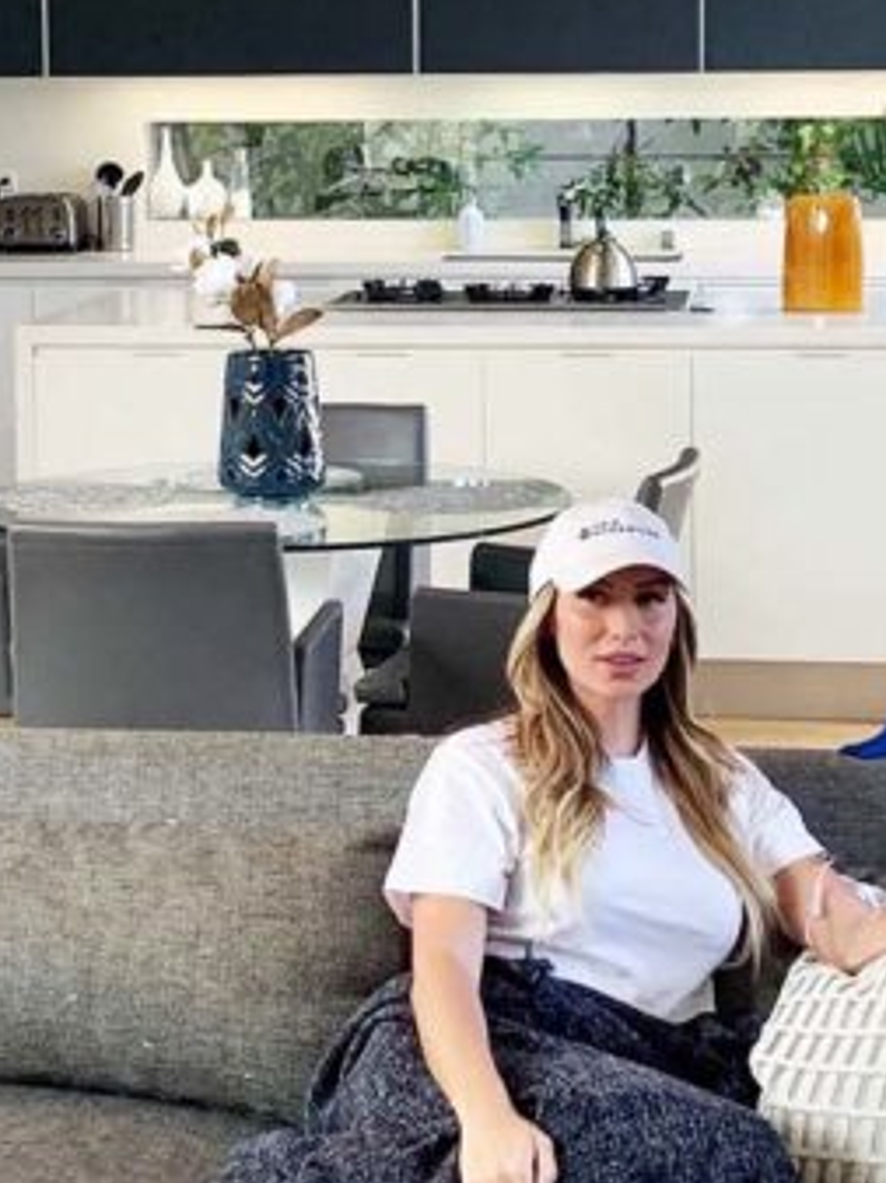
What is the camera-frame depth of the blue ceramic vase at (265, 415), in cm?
507.0
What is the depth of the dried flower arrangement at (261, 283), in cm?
507.4
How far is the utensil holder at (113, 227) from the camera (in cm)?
986.7
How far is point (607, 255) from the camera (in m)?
7.20
